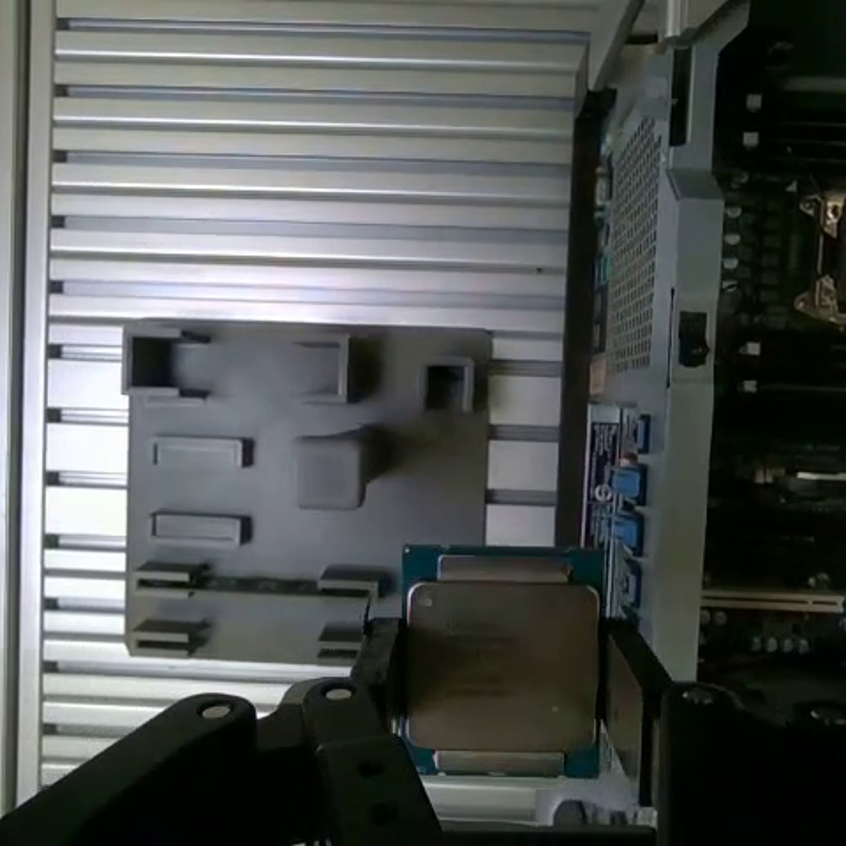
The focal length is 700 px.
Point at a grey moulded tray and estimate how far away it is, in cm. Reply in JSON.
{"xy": [298, 453], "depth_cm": 28.4}
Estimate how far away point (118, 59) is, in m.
0.42
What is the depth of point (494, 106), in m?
0.42
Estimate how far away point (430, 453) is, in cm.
42.1
